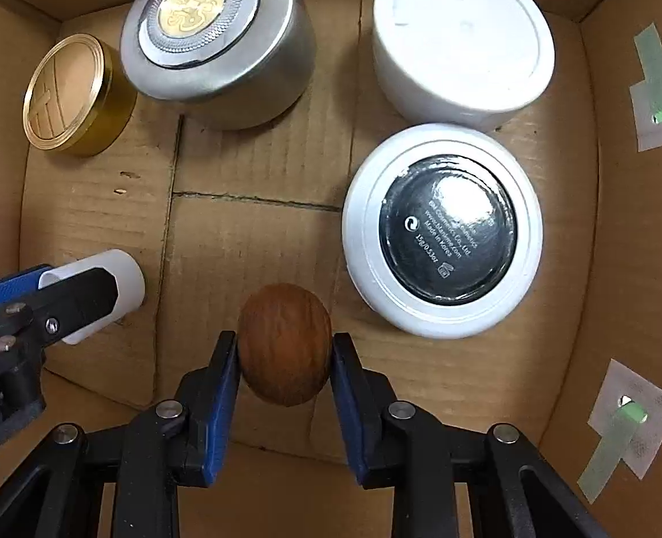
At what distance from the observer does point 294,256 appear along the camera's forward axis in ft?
0.461

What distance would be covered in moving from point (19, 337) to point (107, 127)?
0.111 m

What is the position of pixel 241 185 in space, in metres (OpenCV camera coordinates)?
(-0.037, -0.035, 0.139)

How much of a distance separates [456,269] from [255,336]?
65 mm

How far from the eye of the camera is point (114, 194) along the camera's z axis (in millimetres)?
145

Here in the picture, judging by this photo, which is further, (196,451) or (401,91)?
(401,91)

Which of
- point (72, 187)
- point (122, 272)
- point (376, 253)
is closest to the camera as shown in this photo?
point (376, 253)

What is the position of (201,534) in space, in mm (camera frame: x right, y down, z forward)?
(-44, 102, 100)

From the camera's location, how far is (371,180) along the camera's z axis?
104 mm

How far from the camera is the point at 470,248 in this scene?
0.104m

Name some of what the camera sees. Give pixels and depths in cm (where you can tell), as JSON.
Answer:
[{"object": "gold round tin", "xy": [75, 101], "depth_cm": 11.1}, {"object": "black label", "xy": [444, 230], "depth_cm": 10.4}, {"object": "plain white jar", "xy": [461, 35], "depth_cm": 8.5}, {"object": "gold emblem", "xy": [191, 6], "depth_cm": 8.0}, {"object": "open cardboard box", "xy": [658, 236]}]

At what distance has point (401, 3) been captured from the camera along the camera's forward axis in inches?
3.32

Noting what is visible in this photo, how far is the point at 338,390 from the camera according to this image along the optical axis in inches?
4.00

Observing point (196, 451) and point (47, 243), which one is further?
point (47, 243)

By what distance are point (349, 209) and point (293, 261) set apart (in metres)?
0.042

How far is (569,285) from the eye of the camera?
129 millimetres

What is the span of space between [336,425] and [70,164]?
0.189m

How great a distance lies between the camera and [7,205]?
142mm
